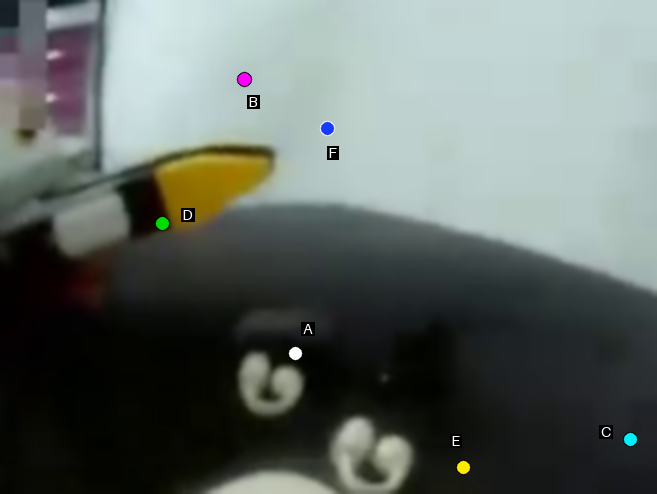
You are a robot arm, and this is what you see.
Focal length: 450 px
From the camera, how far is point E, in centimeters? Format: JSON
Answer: {"value_cm": 15.0}
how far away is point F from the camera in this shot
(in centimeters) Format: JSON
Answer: {"value_cm": 91.0}
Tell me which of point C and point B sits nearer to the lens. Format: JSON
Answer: {"value": "point C"}
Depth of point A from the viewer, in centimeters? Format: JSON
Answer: {"value_cm": 20.9}
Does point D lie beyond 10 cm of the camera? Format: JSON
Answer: {"value": true}
